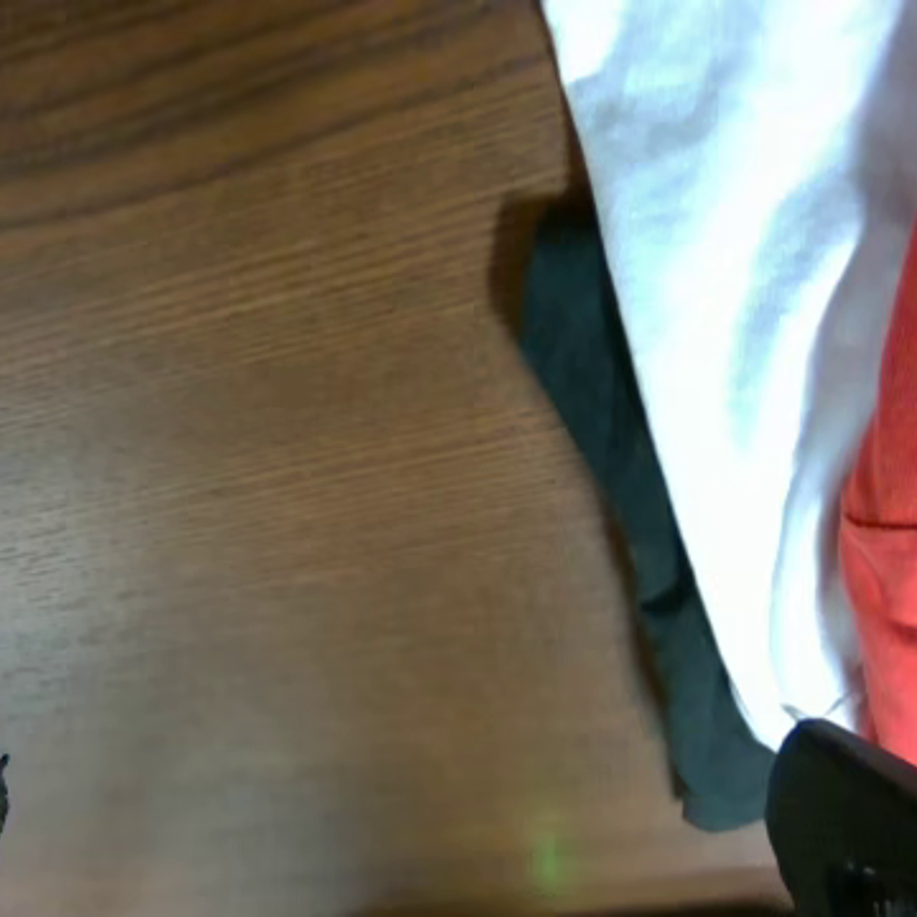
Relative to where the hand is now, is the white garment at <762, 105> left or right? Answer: right
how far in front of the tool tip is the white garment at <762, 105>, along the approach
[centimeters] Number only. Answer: 8.2
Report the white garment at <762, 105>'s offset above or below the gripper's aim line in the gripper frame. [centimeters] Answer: 6.7 up
